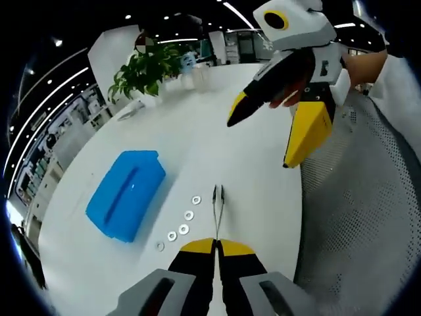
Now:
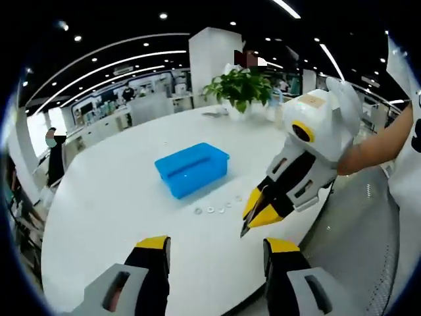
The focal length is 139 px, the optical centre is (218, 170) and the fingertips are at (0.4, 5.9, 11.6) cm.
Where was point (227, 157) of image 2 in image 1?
[156, 154]
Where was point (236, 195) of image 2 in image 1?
[191, 198]
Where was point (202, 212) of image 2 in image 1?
[165, 244]
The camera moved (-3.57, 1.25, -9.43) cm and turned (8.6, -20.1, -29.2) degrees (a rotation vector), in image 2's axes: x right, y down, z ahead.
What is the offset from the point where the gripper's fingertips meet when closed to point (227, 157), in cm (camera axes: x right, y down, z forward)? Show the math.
Same point in image 1: (156, 154)
Lens distortion: too large to triangulate
Depth by eye ≈ 35.1 cm
Right of the camera ≈ 2.5 cm
Down from the camera ≈ -3.5 cm
Offset = (right, down, depth) - fingertips = (2.5, -3.5, 35.1) - (0.4, 5.9, 11.6) = (2.1, -9.4, 23.5) cm
Is that point where the fingertips would close? no
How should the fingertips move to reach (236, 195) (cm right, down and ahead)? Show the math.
Same point in image 1: (191, 198)
Lens distortion: small
Corrected for the turn = (191, 198) rotated by (-8.6, 20.1, 29.2) degrees = (222, 214)
Shift in y = 214 - 195 = 19 px
Pixels from centre = 214 - 170 = 44 px
Depth = (focal length * move down - pixels from centre * move ahead) / shift = (139 * 1.25 - 44 * (-9.43)) / 19 = (173.75 - (-414.92)) / 19 = 588.67 / 19 = 31.0 cm
Right of the camera ≈ 4.2 cm
Down from the camera ≈ 5.7 cm
Offset = (right, down, depth) - fingertips = (4.2, 5.7, 31.0) - (0.4, 5.9, 11.6) = (3.8, -0.2, 19.4) cm
Is that point where the fingertips would close? no
